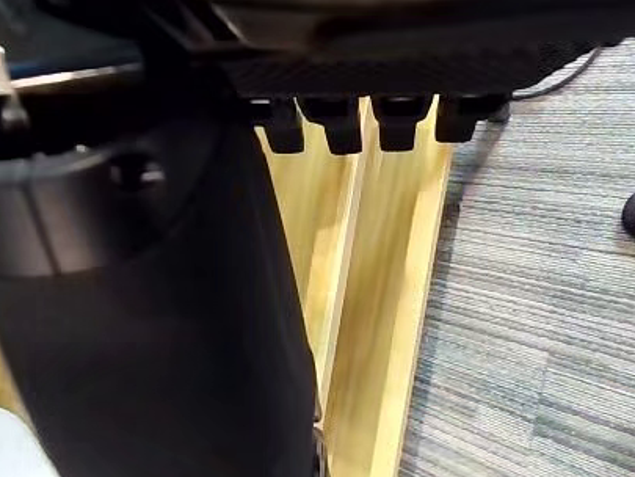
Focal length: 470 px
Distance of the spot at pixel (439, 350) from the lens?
Approximately 61.6cm
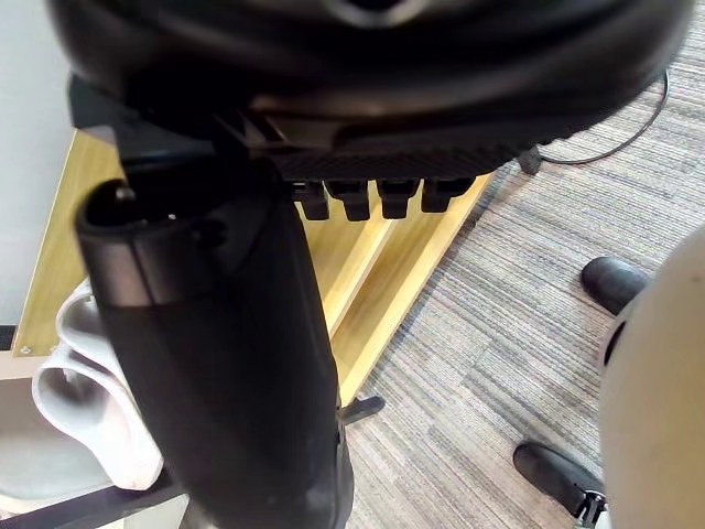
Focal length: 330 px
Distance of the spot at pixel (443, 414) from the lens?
Approximately 59.8cm
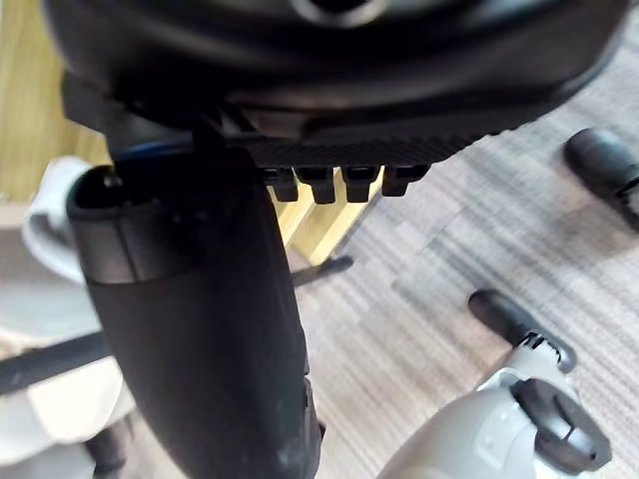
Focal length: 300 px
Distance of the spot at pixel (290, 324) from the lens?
Approximately 6.4cm
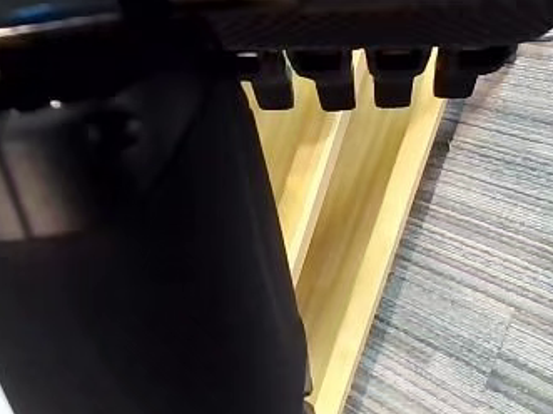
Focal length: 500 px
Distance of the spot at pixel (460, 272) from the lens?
Approximately 58.0cm
